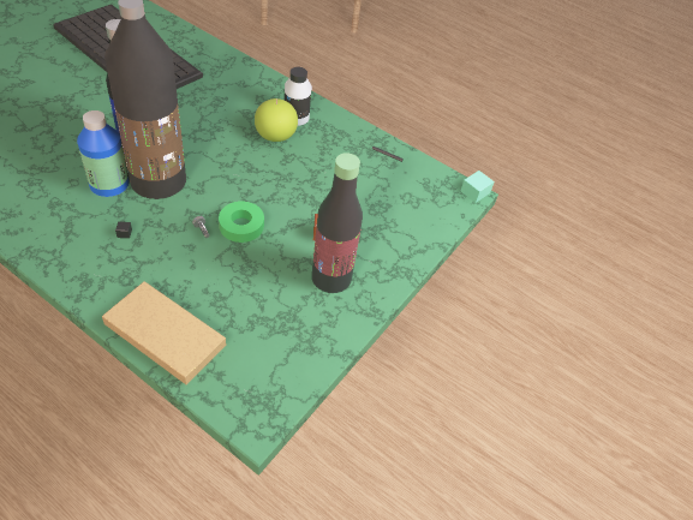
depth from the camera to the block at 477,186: 108.6 cm
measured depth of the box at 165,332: 85.9 cm
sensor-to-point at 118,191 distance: 102.6 cm
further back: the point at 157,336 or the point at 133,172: The point at 133,172
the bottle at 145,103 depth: 89.1 cm
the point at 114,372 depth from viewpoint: 165.3 cm
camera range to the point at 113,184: 101.0 cm
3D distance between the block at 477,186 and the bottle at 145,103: 53.8 cm
